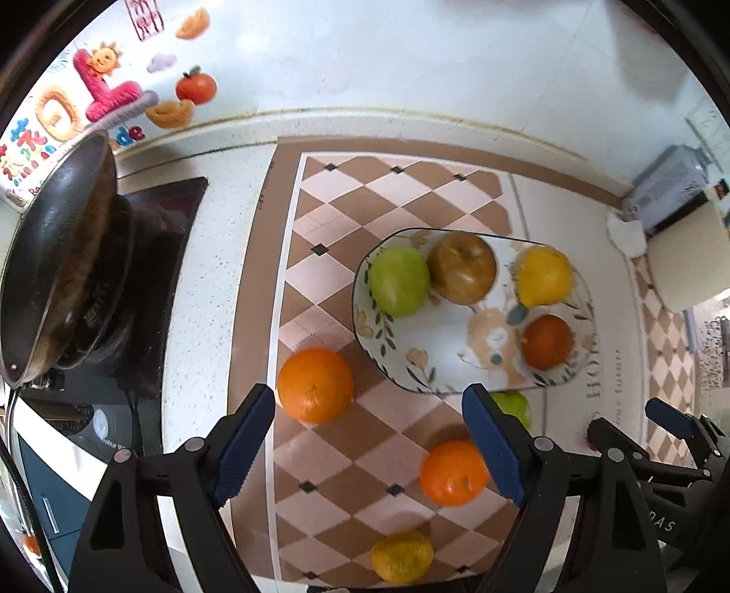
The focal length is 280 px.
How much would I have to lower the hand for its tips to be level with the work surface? The tips are 13.1 centimetres up.
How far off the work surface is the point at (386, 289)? Its height is 5.3 centimetres.
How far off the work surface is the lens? It's 26.6 centimetres up.
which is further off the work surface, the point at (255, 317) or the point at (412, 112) The point at (412, 112) is higher.
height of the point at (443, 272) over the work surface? Its height is 5.6 centimetres.
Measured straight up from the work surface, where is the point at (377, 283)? Its height is 5.1 centimetres.
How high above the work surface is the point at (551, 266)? It's 6.6 centimetres up.
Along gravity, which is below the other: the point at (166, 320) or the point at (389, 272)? It's the point at (166, 320).
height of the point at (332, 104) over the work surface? Its height is 5.1 centimetres.
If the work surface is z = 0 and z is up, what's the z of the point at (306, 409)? It's 4.8 centimetres up.
